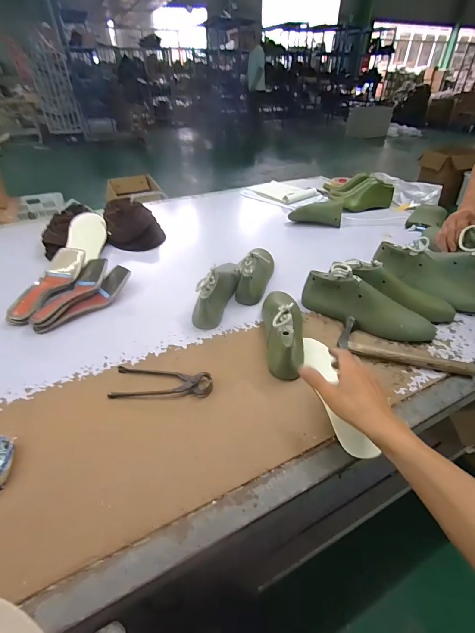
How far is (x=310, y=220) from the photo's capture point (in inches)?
42.00

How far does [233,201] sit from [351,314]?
0.889 m

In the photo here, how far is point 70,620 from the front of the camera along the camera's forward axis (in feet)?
0.966

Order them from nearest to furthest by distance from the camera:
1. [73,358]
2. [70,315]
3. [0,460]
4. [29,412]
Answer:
1. [0,460]
2. [29,412]
3. [73,358]
4. [70,315]

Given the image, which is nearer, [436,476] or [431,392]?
[436,476]

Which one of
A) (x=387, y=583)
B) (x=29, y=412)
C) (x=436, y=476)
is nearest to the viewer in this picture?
(x=436, y=476)

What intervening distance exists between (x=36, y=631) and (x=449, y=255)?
3.089 ft

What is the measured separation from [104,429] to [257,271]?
450 millimetres

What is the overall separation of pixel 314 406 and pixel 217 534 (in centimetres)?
22.3

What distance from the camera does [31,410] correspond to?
491 mm

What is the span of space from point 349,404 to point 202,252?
0.781 metres

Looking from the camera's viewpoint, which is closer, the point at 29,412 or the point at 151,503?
the point at 151,503

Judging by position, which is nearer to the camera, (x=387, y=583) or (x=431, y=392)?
(x=431, y=392)

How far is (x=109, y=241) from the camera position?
3.116ft

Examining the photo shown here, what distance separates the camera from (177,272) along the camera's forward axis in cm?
90.2

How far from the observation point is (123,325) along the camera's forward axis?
65.3cm

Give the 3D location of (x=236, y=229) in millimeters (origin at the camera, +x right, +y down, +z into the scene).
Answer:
(-4, -330, 1180)

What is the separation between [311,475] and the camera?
407mm

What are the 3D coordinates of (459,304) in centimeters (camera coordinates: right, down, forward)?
(48.6, -2.7, 68.0)

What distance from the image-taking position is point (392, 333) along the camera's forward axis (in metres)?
0.607

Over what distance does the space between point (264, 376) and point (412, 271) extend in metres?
0.466

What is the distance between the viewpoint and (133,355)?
1.944 feet

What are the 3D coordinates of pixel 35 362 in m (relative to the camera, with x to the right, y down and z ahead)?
(-0.371, 0.084, 0.569)
